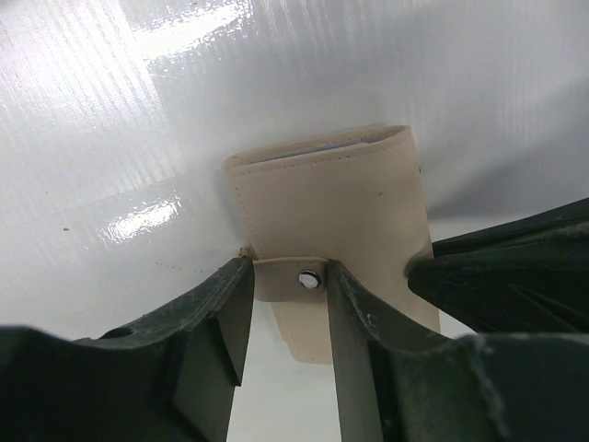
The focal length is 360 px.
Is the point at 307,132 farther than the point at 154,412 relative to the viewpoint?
Yes

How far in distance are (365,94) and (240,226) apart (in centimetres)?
7.8

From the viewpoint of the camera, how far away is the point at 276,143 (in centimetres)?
15.1

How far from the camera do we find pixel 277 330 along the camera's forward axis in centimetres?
19.0

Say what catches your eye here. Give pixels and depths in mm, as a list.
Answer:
- flat tan-brown rectangular card holder (331, 203): 134 mm

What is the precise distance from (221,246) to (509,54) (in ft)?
0.488

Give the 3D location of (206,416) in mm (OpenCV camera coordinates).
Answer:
(-19, 40, 75)

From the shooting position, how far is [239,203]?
0.147 meters

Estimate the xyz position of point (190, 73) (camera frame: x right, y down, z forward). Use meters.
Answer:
(-0.041, -0.058, 0.137)

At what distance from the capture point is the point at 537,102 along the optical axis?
0.157 metres

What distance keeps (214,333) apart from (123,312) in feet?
0.381

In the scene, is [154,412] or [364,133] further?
[364,133]

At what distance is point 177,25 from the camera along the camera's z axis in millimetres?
130

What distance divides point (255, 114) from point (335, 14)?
4.8 cm

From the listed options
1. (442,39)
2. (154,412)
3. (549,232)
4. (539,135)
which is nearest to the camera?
(154,412)

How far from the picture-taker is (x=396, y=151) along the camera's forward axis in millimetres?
124

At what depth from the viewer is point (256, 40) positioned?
135 mm

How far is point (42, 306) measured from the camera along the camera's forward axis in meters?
0.168
